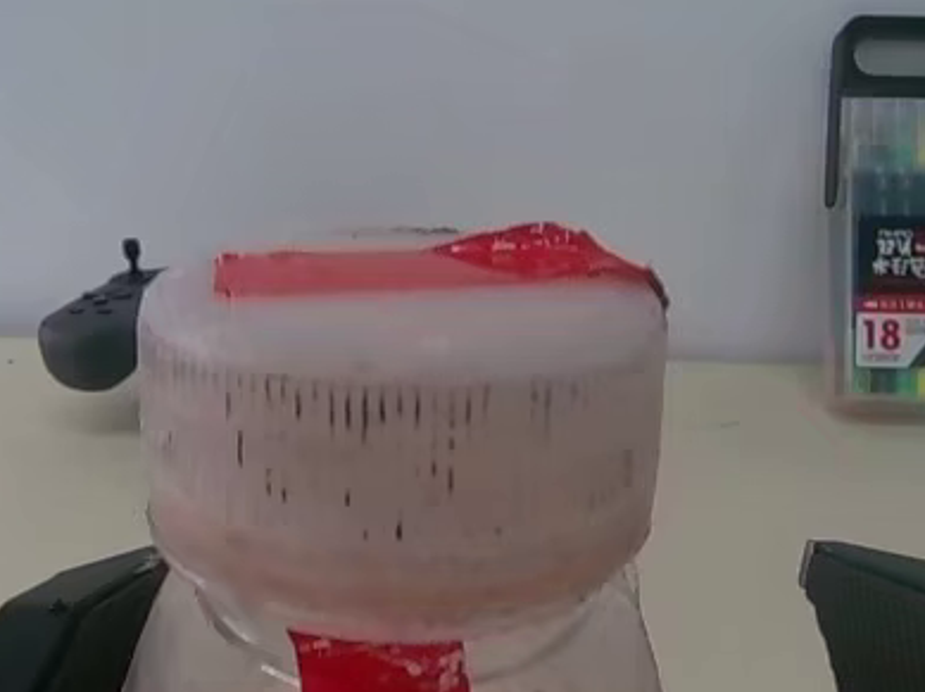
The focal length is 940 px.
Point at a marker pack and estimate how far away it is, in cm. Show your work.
Position in the image: (909, 167)
Endpoints: (904, 413), (917, 18)
Span in the image = √((917 - 904)² + (413 - 18)²) = 395 px
Physical span ≈ 20.2 cm
Depth = focal length · physical span / span in the image = 940 · 20.2 / 395 = 48.1 cm
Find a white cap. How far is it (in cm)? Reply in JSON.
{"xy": [403, 429], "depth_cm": 6.1}
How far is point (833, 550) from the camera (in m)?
0.098
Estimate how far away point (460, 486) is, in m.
0.063
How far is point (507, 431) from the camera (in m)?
0.061
